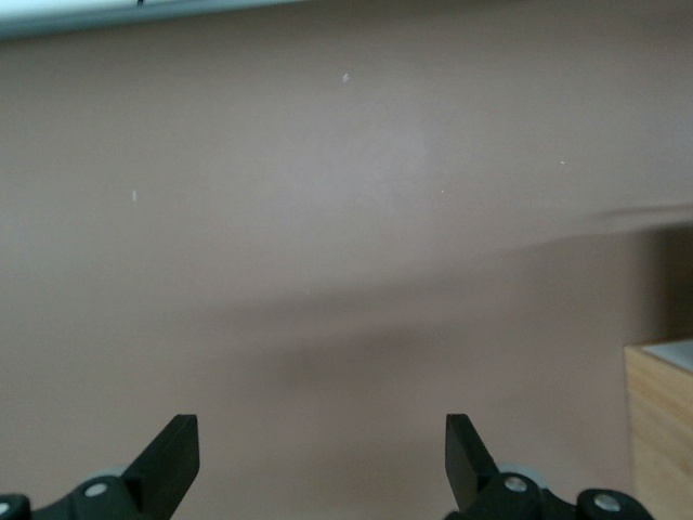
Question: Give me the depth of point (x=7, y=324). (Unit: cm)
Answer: 56.5 centimetres

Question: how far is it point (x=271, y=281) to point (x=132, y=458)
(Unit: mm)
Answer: 326 millimetres

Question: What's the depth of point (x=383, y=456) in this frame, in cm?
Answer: 59.3 centimetres

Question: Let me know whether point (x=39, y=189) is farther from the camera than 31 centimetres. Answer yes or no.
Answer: yes

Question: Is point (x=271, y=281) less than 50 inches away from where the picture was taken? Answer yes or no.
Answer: yes

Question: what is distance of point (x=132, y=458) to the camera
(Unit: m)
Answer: 0.590 metres

